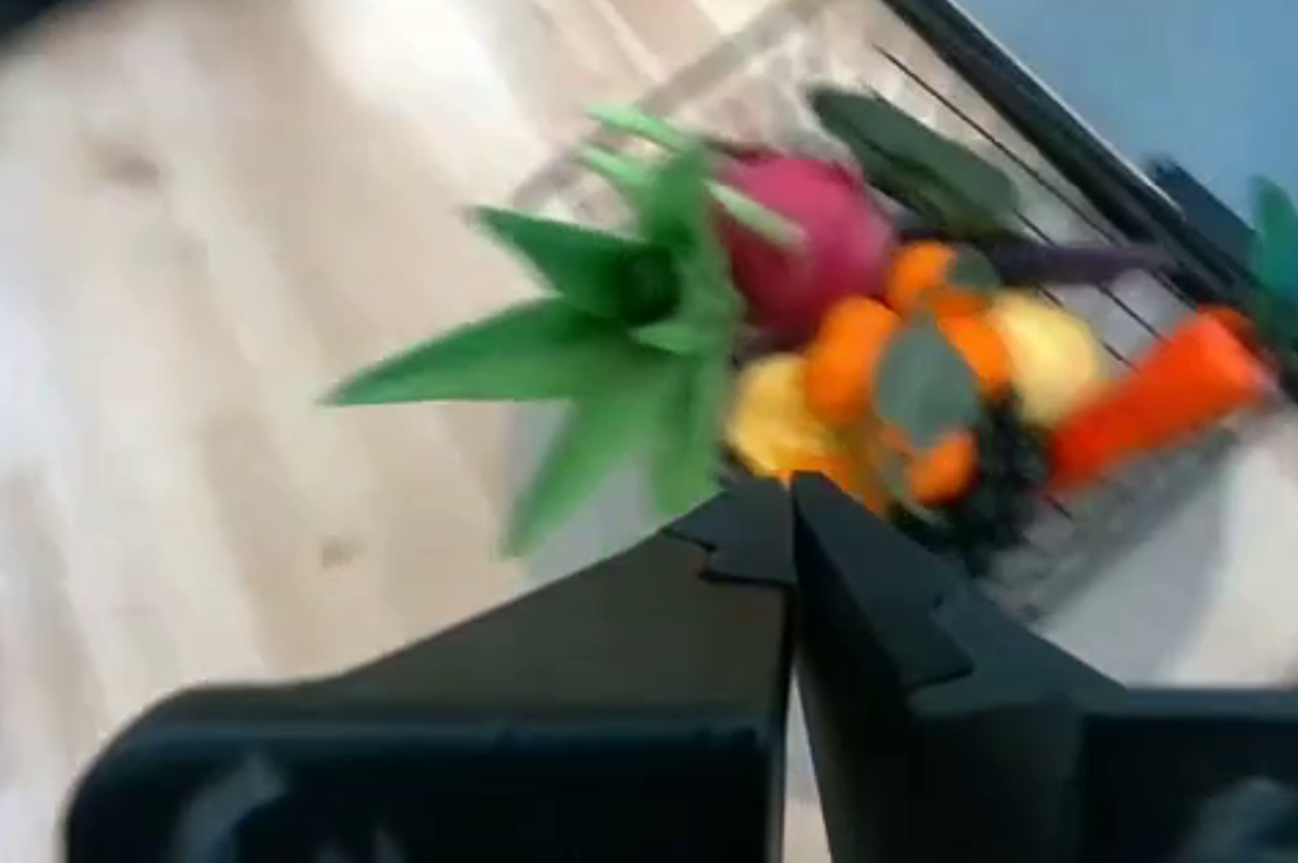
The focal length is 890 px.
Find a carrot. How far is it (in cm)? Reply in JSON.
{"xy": [1157, 394], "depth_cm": 36.7}
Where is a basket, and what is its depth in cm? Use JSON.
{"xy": [1124, 503], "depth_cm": 44.1}
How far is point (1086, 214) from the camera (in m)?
0.511
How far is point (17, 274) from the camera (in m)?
0.617
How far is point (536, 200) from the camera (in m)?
0.576
